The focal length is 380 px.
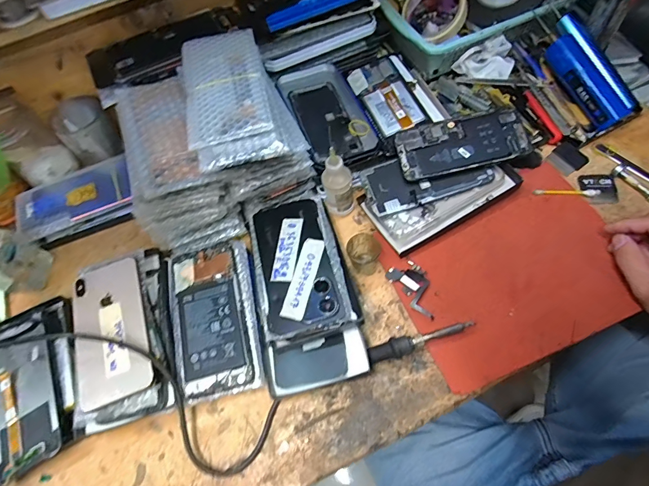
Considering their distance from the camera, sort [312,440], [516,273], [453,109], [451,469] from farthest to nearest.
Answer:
[453,109] > [451,469] > [516,273] > [312,440]

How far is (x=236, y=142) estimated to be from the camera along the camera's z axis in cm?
38.9

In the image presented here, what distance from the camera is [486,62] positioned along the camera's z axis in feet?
1.766

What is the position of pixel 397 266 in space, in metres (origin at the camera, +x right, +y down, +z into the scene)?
(0.084, 0.028, 0.444)

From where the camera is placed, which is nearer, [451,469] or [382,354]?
[382,354]

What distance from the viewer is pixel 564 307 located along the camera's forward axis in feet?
1.318

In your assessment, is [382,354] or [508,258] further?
[508,258]

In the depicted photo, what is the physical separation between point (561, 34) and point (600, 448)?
0.522m

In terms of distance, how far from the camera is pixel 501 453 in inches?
19.32

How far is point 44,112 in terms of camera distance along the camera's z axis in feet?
1.761

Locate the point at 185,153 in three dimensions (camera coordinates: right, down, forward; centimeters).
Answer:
(-14.8, -9.5, 40.7)

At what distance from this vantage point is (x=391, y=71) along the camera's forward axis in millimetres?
547

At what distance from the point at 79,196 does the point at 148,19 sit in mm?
249

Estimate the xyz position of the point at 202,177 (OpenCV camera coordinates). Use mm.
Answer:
(-125, -67, 392)

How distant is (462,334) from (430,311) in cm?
3.9

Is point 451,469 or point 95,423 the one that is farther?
point 451,469

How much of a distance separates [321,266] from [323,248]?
2.2cm

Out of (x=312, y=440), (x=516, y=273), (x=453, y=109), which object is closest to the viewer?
(x=312, y=440)

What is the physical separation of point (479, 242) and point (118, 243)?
1.500 ft

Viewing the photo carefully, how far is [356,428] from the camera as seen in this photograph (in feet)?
1.243

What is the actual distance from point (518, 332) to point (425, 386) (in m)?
0.111

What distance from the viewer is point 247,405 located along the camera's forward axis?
0.404 m

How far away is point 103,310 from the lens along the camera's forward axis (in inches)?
16.37
